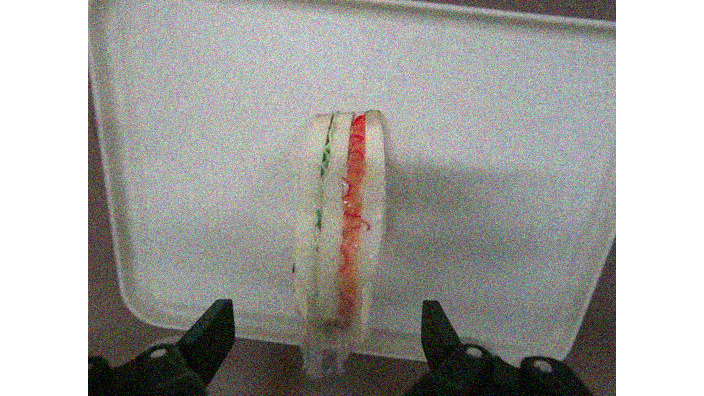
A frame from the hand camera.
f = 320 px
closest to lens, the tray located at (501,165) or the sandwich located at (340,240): sandwich
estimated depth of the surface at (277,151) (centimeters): 23.7
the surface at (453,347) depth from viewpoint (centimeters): 11.2
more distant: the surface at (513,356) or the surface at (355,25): surface at (513,356)
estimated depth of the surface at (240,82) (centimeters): 22.4
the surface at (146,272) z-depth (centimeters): 27.5
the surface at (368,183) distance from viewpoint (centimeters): 18.2
